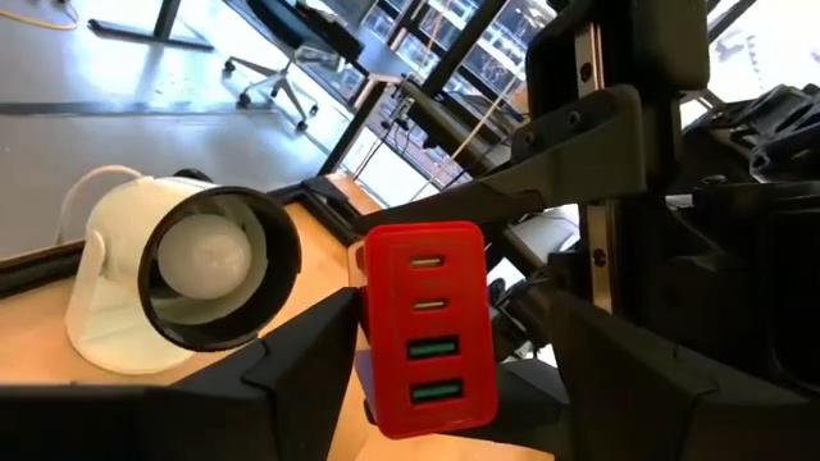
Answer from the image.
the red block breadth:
2.8 centimetres.
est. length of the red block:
4.5 centimetres.
